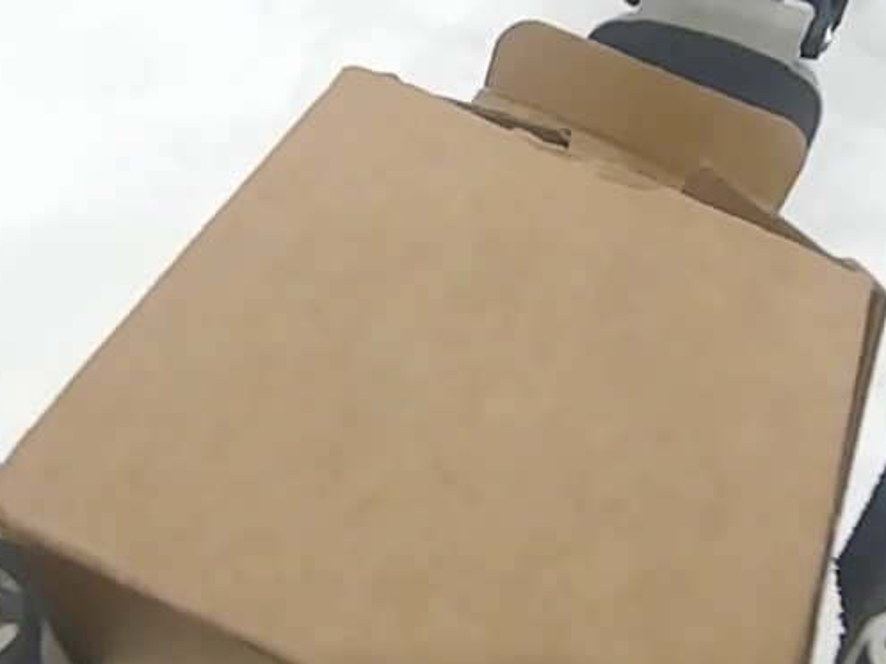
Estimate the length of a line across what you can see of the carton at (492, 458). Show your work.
True size: about 8.1 cm
Edge pixels: (149, 292), (816, 616)
Size in the image = sqrt((816 - 149)^2 + (616 - 292)^2) = 742 px
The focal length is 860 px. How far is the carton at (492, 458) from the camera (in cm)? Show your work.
Distance from the camera = focal length * true size / size in the image = 860 * 8.1 / 742 = 9.4 cm
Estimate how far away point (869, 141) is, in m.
0.26
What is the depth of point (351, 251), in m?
0.10
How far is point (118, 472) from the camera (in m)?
0.08
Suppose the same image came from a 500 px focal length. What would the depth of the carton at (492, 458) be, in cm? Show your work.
Distance from the camera = focal length * true size / size in the image = 500 * 8.1 / 742 = 5.5 cm
